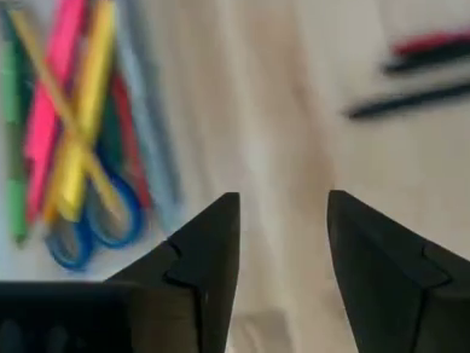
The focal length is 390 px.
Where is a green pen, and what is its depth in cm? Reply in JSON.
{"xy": [12, 68], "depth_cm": 26.8}
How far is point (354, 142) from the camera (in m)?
0.217
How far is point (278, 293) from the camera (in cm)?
22.7
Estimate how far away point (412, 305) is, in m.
0.062
